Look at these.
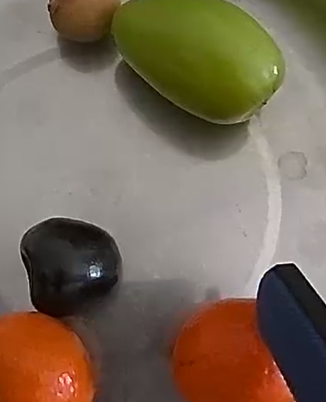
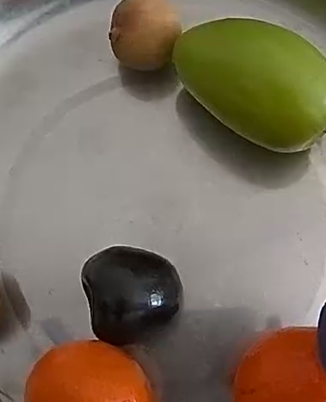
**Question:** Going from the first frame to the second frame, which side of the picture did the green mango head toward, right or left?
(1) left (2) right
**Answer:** 2

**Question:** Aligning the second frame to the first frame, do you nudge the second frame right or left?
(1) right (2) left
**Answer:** 2

